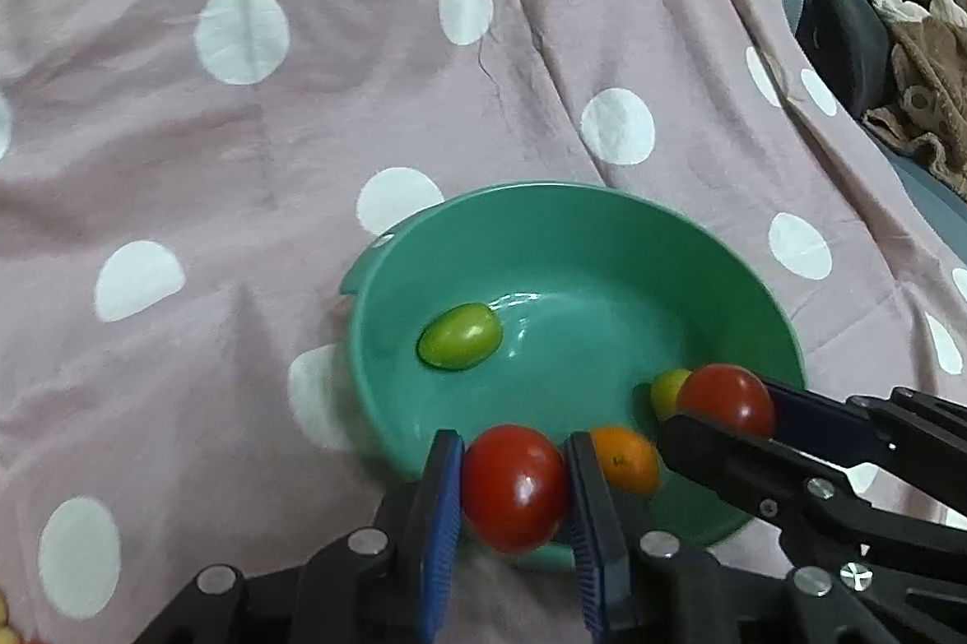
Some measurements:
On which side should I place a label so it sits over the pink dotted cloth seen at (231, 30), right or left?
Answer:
Left
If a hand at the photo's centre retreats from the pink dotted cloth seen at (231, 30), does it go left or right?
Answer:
Right
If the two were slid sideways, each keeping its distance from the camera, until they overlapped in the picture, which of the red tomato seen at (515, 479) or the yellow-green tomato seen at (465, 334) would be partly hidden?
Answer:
The yellow-green tomato
